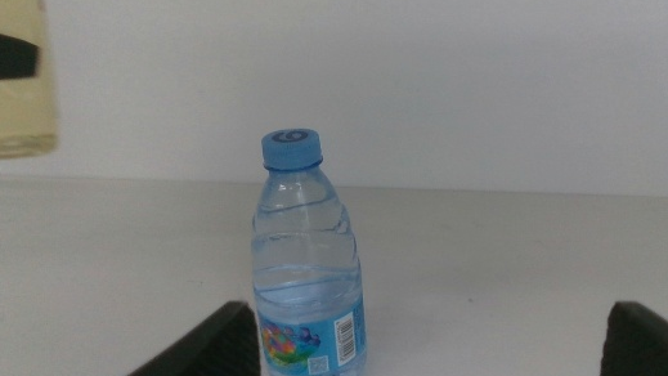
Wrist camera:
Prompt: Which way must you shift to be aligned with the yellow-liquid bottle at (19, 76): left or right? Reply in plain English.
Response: Left, I think.

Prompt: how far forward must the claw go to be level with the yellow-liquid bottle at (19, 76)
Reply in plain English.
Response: The yellow-liquid bottle at (19, 76) is 26.8 centimetres ahead.

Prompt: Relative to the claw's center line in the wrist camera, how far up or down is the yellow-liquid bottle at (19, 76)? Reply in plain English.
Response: Looks like 0.6 centimetres up.

